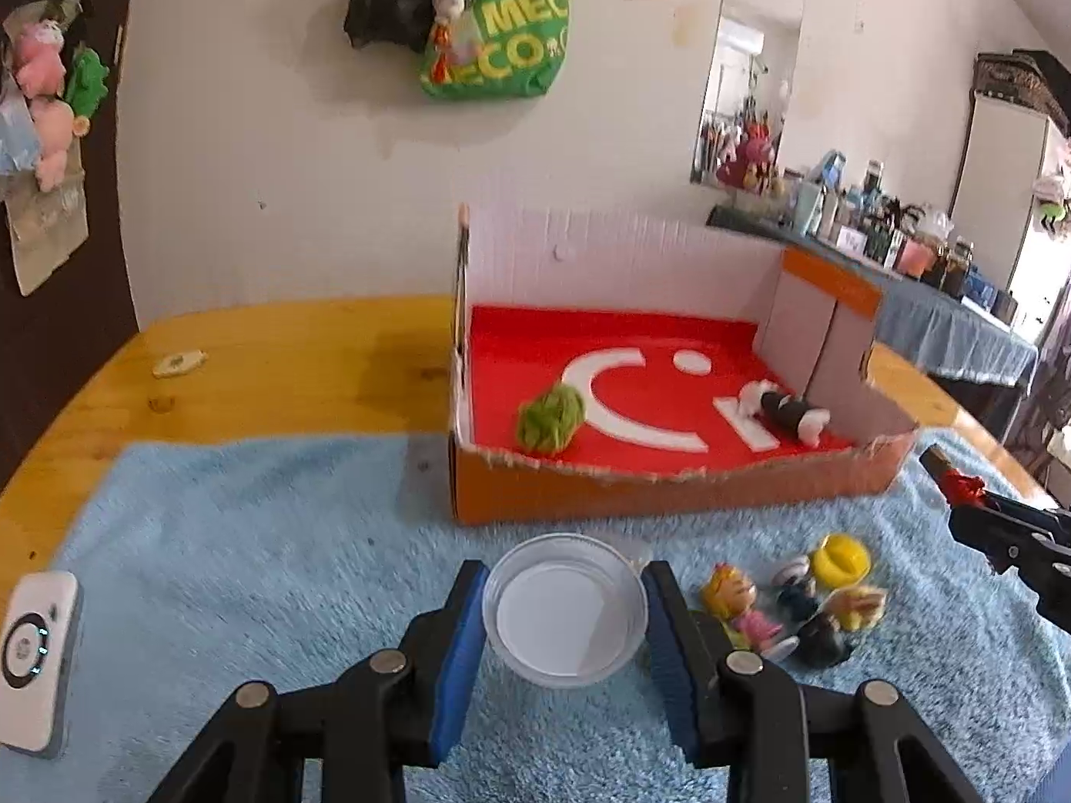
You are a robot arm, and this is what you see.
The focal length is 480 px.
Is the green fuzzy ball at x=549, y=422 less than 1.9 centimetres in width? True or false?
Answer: false
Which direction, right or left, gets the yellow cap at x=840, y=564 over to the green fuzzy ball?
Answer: left
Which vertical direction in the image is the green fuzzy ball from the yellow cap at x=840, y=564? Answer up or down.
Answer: up
